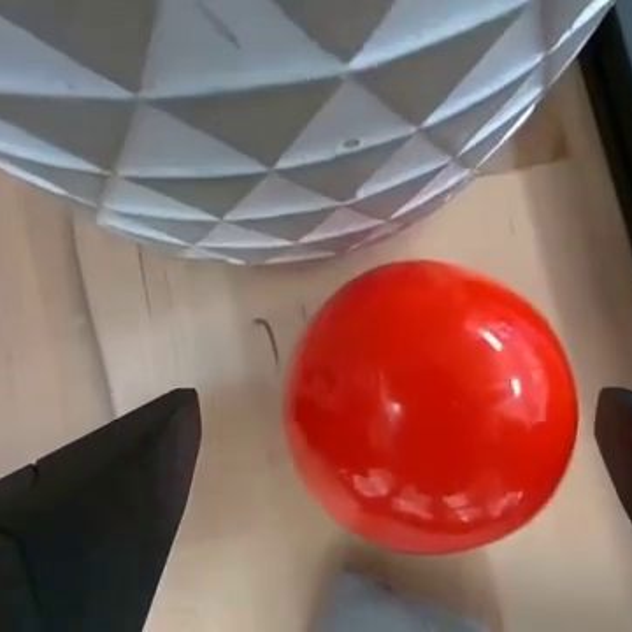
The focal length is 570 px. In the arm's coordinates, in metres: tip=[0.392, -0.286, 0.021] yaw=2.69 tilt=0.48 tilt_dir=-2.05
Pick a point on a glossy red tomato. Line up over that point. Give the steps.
Glossy red tomato: pixel (429, 408)
Going straight down, the gripper lands at: (417, 411)
Error right in the picture ≈ 0.000 m
Error up in the picture ≈ 0.002 m
Picture right, in the arm's axes = (cos(yaw), sin(yaw)) = (cos(2.69), sin(2.69)) = (-0.900, 0.436)
Picture up, in the arm's axes = (-sin(yaw), cos(yaw)) = (-0.436, -0.900)
Move = error right × picture right + error up × picture up = 0.000 × (-0.900, 0.436) + 0.002 × (-0.436, -0.900) = (-0.001, -0.002) m
New position = tip + move = (0.392, -0.286) + (-0.001, -0.002) = (0.391, -0.288) m
Distance to move = √((-0.001)² + (-0.002)²) = 0.002 m
Lined up already (within 0.02 m)? 0.002 < 0.02, so yes
